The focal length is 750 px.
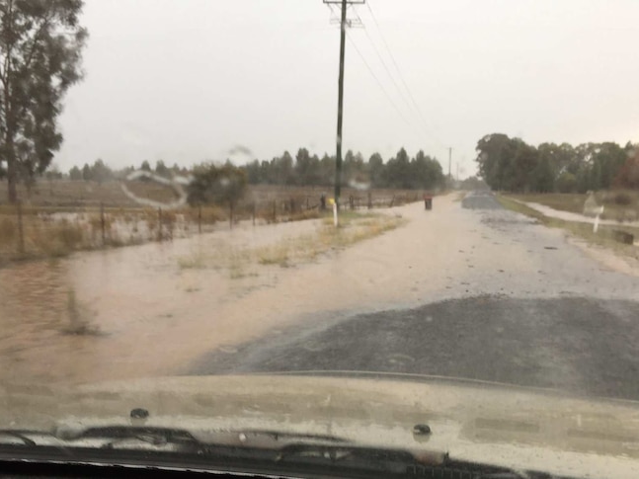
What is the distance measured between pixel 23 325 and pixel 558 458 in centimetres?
833

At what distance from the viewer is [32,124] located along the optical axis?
18800mm

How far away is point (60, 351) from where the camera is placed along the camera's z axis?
838 centimetres

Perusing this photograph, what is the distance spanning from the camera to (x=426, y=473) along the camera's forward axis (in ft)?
9.93

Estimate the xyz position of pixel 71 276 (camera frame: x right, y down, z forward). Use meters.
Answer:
(-4.74, 0.70, 14.62)

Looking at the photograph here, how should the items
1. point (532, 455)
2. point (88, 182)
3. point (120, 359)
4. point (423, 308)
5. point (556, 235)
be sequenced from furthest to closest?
point (556, 235) > point (88, 182) > point (423, 308) > point (120, 359) > point (532, 455)

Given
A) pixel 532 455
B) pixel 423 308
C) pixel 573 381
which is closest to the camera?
pixel 532 455

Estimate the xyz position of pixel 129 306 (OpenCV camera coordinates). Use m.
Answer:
(-2.84, 1.01, 11.40)

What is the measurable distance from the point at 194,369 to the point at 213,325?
261 centimetres

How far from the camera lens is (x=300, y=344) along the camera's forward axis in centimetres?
818

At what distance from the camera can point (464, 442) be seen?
3.37m

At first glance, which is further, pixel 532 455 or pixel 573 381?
pixel 573 381

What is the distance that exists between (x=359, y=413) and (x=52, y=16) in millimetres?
17193

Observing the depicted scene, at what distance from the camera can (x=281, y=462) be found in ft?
10.4

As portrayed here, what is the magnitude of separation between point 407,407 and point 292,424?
0.82 metres

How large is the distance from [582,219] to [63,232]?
25.7 metres

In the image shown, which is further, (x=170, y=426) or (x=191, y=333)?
(x=191, y=333)

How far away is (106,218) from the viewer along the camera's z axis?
2313 centimetres

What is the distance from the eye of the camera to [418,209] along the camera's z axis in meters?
52.8

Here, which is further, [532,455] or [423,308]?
[423,308]

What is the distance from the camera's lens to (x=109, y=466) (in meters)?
3.23

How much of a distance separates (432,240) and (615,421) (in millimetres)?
20457

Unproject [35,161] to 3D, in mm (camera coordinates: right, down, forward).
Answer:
(-7105, -1953, 19164)
